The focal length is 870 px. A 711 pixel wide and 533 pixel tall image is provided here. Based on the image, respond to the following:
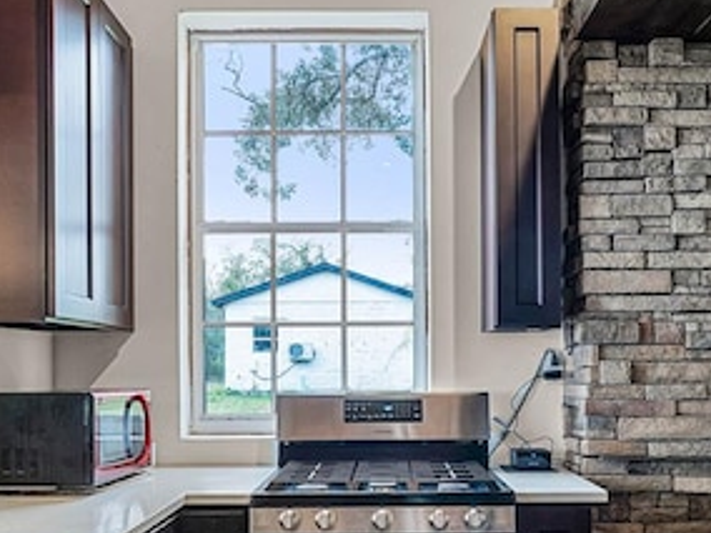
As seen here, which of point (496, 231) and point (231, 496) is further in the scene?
point (496, 231)

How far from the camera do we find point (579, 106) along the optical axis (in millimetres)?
2984

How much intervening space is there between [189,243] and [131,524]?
1.53m

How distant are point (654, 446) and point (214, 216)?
182 cm

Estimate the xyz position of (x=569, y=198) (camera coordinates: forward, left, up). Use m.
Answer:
(3.06, -0.75, 0.23)

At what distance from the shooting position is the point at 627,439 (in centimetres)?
281

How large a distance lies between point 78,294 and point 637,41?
76.8 inches

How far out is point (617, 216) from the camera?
2885 mm

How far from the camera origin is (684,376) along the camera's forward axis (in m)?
2.82

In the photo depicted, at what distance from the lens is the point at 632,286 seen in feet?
9.37

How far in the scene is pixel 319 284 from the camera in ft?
11.0

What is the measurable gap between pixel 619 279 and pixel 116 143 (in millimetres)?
1747

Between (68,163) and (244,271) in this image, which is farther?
(244,271)

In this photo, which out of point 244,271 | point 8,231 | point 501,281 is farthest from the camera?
point 244,271

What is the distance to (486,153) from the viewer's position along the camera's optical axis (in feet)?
9.90

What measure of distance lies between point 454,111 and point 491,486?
1445mm

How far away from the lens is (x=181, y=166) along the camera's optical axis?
3.35 m

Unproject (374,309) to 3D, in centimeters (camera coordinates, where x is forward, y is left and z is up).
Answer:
(332, -7, -17)

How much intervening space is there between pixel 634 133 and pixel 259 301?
148cm

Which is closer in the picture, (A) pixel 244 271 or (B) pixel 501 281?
(B) pixel 501 281

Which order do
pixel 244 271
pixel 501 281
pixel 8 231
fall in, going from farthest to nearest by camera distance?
pixel 244 271
pixel 501 281
pixel 8 231

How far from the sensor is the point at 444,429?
297 cm

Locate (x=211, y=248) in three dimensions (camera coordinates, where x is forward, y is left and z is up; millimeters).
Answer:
(3404, 548, 59)
